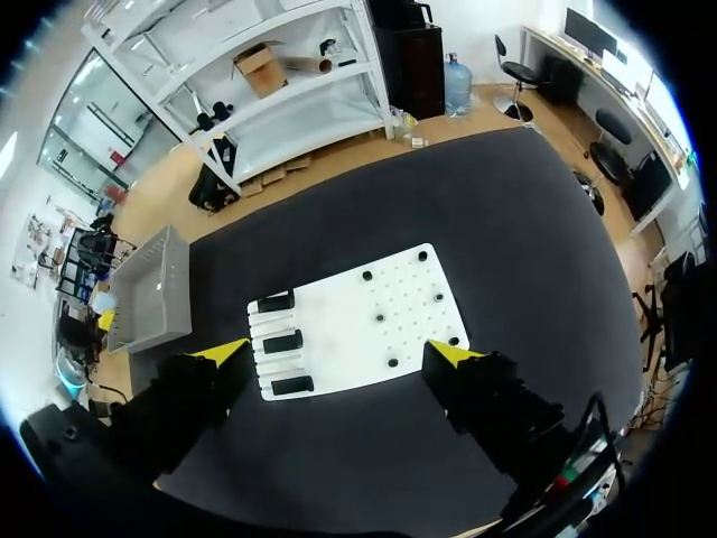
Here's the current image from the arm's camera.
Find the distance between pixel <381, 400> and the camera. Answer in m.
0.3
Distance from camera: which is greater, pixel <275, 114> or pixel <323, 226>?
pixel <275, 114>
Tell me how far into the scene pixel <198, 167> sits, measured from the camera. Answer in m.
2.0
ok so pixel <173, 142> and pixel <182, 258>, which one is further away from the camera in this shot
pixel <173, 142>
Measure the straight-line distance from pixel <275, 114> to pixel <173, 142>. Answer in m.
2.4
